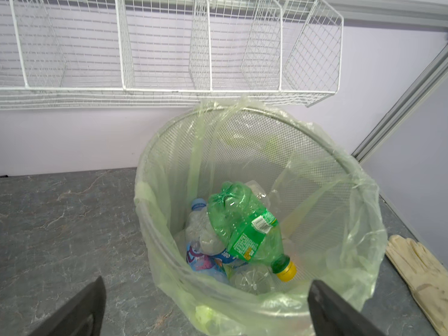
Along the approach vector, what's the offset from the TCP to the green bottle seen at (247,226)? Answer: 169 mm or so.
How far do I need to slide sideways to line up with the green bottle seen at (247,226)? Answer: My estimate is 68 mm to the right.
